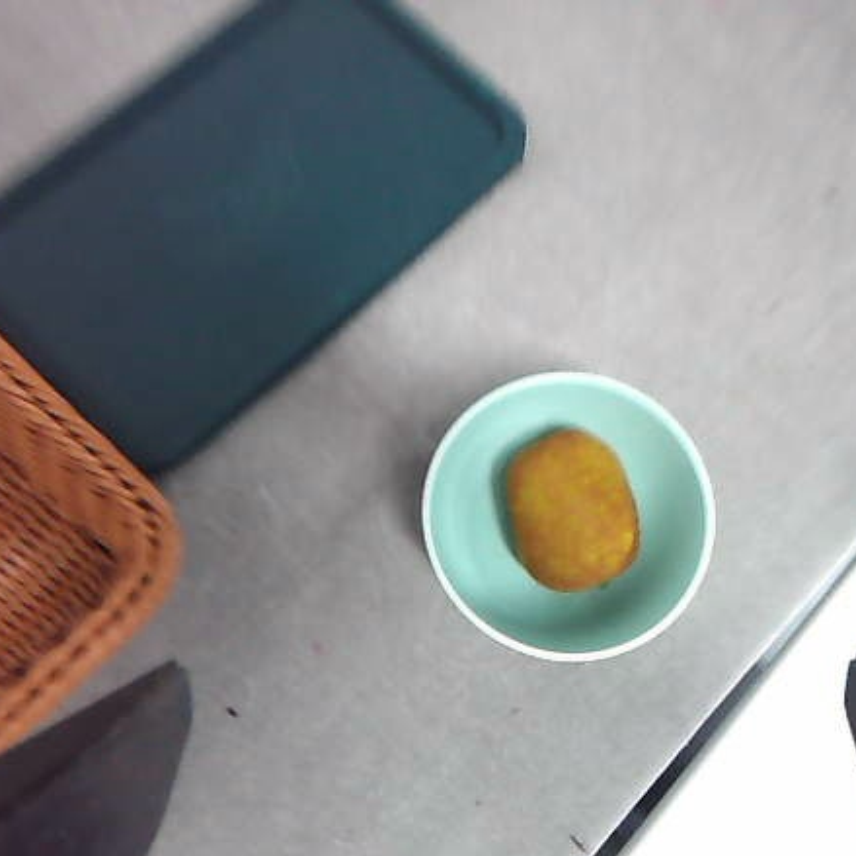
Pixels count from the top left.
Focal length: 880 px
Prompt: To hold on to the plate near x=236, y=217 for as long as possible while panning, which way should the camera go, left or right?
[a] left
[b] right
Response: [a] left

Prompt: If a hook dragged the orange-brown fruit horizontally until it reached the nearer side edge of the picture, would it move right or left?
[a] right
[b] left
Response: [a] right

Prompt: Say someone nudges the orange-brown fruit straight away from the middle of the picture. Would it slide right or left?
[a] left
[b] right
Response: [b] right

